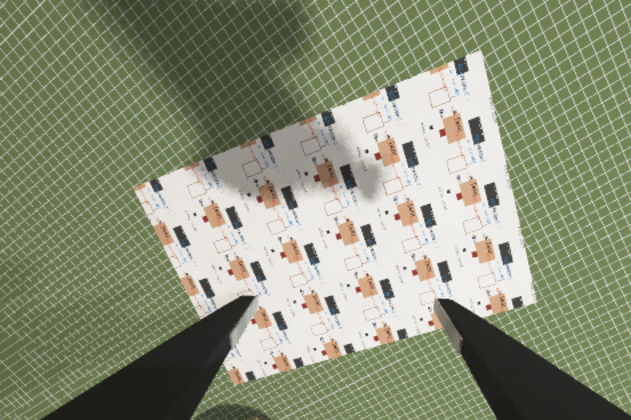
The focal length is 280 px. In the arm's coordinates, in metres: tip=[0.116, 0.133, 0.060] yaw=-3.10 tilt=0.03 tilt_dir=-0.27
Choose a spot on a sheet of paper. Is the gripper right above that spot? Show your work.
Sheet of paper: at (351, 223)
Spot straight below the gripper: (350, 239)
Offset right in the picture ~ 0.001 m
Offset up in the picture ~ 0.014 m
Picture right, in the arm's axes = (cos(yaw), sin(yaw)) = (cos(-3.10), sin(-3.10)) = (-0.999, -0.042)
Picture up, in the arm's axes = (-sin(yaw), cos(yaw)) = (0.042, -0.999)
Move = offset right * picture right + offset up * picture up = 0.001 * (-0.999, -0.042) + 0.014 * (0.042, -0.999) = (0.000, -0.014) m
Goal = tip + move = (0.116, 0.133) + (0.000, -0.014) = (0.116, 0.119) m
Length of the move = sqrt(0.000**2 + (-0.014)**2) = 0.014 m
Lined up (within 0.02 m)? 0.014 < 0.02, so yes
